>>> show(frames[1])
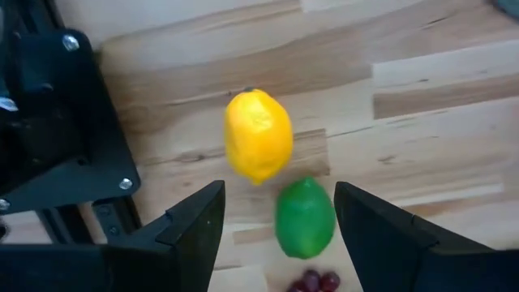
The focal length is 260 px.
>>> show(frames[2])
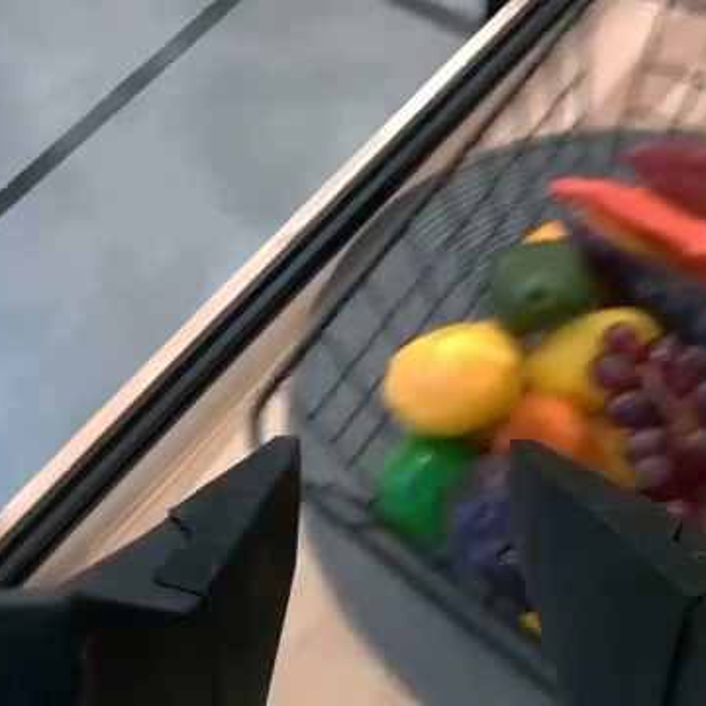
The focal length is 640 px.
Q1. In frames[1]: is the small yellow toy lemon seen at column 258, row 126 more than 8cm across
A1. no

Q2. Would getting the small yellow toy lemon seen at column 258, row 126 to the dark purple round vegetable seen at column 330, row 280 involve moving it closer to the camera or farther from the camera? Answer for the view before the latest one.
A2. farther

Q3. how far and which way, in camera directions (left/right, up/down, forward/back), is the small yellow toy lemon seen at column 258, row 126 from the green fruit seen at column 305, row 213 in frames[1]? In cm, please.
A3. left: 3.6cm, then up: 6.4cm, then back: 2.7cm

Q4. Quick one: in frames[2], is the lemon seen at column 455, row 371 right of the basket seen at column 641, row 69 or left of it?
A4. left

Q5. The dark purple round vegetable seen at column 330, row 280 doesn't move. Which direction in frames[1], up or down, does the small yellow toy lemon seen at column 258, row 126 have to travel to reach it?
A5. down

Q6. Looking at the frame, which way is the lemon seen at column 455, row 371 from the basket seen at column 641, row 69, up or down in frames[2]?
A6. down

